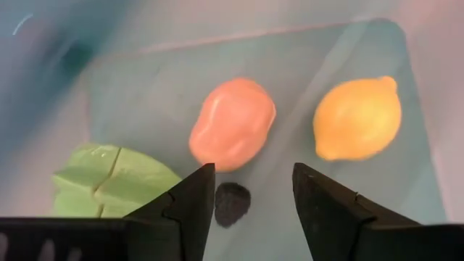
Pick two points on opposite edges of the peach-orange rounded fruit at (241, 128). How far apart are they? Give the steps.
Physical size: about 3.9 cm
Edges: (200, 111), (266, 139)
Size in the image = sqrt((266 - 200)^2 + (139 - 111)^2) = 72 px
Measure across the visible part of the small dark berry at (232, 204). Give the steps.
Physical size: about 2.7 cm
Edges: (232, 182), (232, 225)
Size in the image = 225 - 182 = 43 px
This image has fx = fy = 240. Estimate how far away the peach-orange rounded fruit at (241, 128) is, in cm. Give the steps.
Depth = focal length * physical size / size in the image = 240 * 3.9 / 72 = 13.0 cm
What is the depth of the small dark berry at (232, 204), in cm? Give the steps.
Depth = focal length * physical size / size in the image = 240 * 2.7 / 43 = 15.1 cm
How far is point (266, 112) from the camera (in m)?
0.125
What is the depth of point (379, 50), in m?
0.163
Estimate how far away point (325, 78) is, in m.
0.163
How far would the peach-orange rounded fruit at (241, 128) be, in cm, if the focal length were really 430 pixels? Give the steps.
Depth = focal length * physical size / size in the image = 430 * 3.9 / 72 = 23.3 cm
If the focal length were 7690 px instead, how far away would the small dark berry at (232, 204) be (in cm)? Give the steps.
Depth = focal length * physical size / size in the image = 7690 * 2.7 / 43 = 482.9 cm
